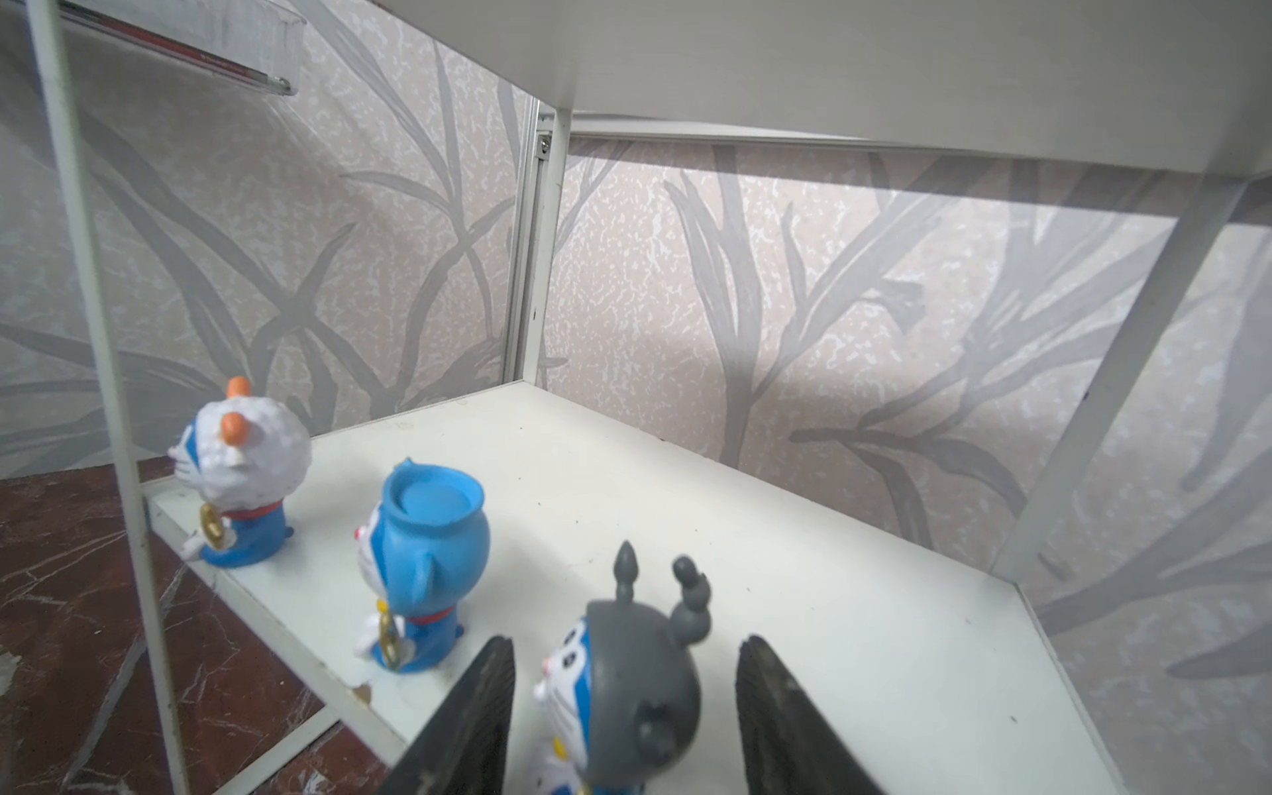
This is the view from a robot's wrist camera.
Project the centers of the blue toy near <421, 536> and the grey toy near <620, 693> onto the image's horizontal axis. Which end of the resulting interval, left or right, comes from the grey toy near <620, 693>?
right
Which way should the camera turn, left or right, for the white-hooded toy near <240, 454> to leave the frame before whatever is at the centre of the current view does?
right
Scanning the image right to left, which of the blue toy near <421, 536> or the grey toy near <620, 693> would the arm reach last?
the blue toy
If the two were slid sideways, each keeping its distance from the camera, until they overlapped in the picture, which of the white-hooded toy near <240, 454> or the grey toy near <620, 693> would be partly hidden?
the white-hooded toy
If each object's y is its pixel distance from the top edge of the image, which is farther from zero, the blue toy near <421, 536> or the grey toy near <620, 693>?
the grey toy
